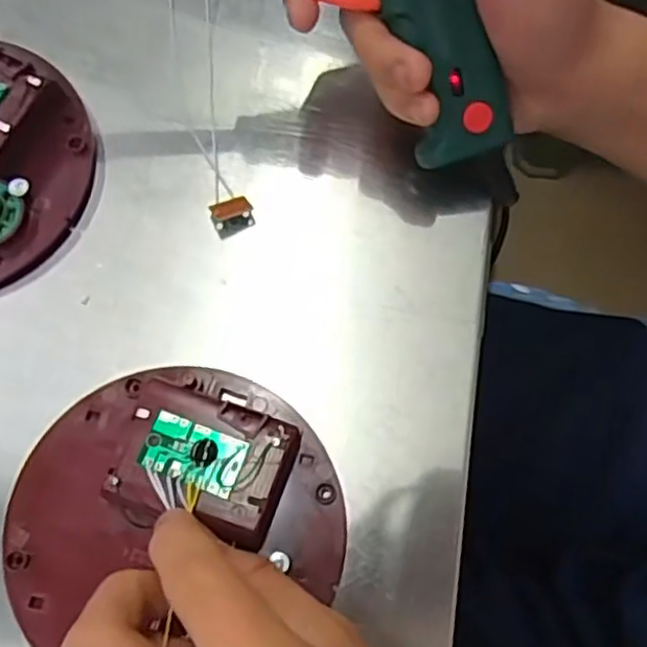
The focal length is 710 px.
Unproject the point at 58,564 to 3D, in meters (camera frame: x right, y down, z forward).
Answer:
(-0.096, 0.088, 0.257)

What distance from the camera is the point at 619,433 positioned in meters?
0.39

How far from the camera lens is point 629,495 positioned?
0.38 metres

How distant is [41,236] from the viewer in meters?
0.30

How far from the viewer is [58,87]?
31.6 cm

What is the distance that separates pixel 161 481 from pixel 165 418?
0.02 metres

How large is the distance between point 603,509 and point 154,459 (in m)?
0.26

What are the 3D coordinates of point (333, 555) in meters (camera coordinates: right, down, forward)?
(0.004, 0.087, 0.258)

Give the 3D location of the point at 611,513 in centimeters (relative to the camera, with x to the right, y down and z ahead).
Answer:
(16.1, 10.7, 38.3)

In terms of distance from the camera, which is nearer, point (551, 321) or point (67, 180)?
point (67, 180)

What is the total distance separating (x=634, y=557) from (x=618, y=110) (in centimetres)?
23.2

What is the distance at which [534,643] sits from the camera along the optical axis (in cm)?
37.2

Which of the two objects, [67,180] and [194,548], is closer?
[194,548]

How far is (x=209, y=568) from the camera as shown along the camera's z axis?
0.657 feet

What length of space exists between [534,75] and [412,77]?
50 mm

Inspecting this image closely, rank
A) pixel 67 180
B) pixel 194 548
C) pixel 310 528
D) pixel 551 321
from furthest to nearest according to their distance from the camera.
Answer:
pixel 551 321
pixel 67 180
pixel 310 528
pixel 194 548

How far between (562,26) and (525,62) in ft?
0.06

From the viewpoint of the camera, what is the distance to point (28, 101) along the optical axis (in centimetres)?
30.4

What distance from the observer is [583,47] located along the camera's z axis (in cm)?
27.2

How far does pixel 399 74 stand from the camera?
271 millimetres

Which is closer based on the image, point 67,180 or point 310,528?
point 310,528

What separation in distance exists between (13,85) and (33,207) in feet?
0.17

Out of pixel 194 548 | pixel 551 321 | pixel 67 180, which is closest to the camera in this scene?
pixel 194 548
